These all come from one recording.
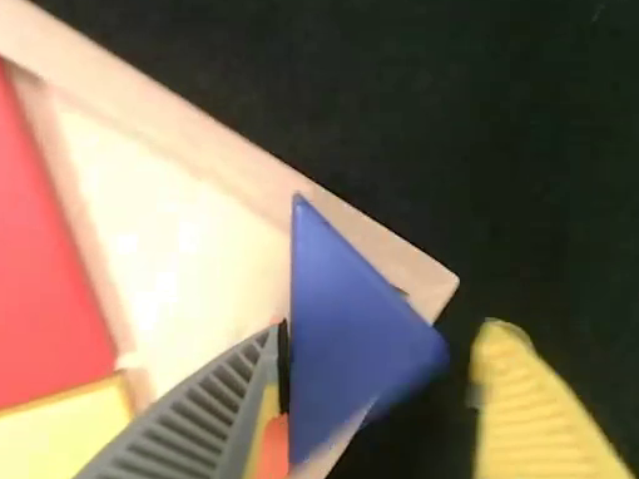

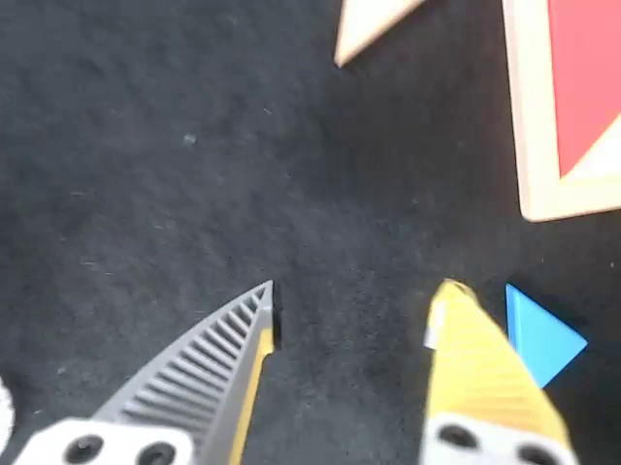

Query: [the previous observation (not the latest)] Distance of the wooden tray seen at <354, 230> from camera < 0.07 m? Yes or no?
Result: no
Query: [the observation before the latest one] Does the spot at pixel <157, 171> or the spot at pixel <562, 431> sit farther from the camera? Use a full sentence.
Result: As for the spot at pixel <157, 171> and the spot at pixel <562, 431>, the farther away is the spot at pixel <157, 171>.
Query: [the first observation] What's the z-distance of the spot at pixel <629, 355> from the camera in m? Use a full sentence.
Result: The spot at pixel <629, 355> appears at a camera distance of 0.179 m.
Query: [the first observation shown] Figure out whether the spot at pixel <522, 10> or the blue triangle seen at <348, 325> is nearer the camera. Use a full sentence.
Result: Of the blue triangle seen at <348, 325> and the spot at pixel <522, 10>, the camera is closer to the blue triangle seen at <348, 325>.
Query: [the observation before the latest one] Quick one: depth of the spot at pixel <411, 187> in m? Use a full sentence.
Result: The spot at pixel <411, 187> appears at a camera distance of 0.144 m.
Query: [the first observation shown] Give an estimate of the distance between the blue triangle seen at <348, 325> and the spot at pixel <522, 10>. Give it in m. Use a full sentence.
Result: In the real scene, the blue triangle seen at <348, 325> and the spot at pixel <522, 10> are separated by 0.087 m, point to point.
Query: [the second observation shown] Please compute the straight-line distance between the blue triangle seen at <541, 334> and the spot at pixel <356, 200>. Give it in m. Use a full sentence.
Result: Going straight from the blue triangle seen at <541, 334> to the spot at pixel <356, 200> covers 0.081 m.
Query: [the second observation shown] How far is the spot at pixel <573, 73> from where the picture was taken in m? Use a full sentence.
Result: The estimated depth of the spot at pixel <573, 73> from the camera is 0.137 m.
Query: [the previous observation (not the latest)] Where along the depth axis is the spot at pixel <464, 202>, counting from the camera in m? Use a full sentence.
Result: The estimated depth of the spot at pixel <464, 202> from the camera is 0.149 m.
